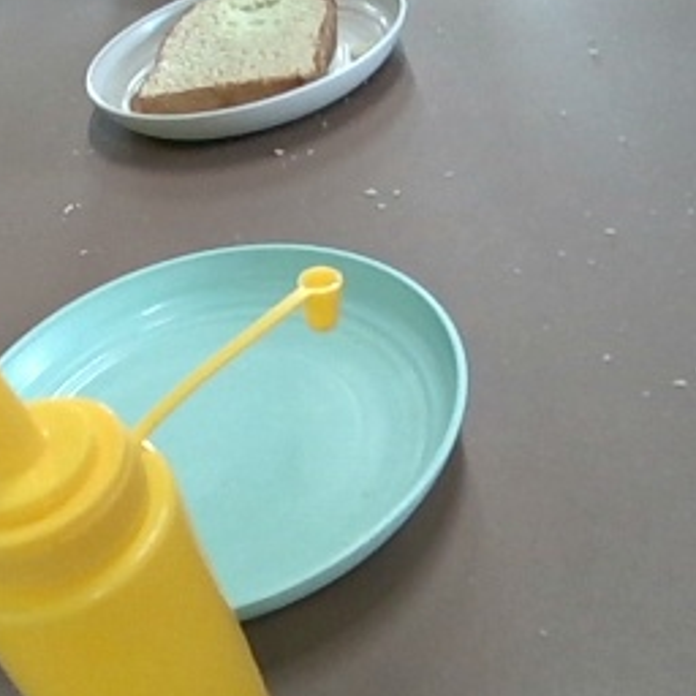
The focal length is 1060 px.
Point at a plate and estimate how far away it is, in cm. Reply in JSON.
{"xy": [371, 4], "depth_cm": 65.8}
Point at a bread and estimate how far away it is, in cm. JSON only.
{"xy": [256, 39], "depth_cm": 63.9}
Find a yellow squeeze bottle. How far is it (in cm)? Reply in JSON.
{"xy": [74, 569], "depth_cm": 18.1}
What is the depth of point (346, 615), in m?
0.333
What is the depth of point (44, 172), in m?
0.624
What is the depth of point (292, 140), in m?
0.580
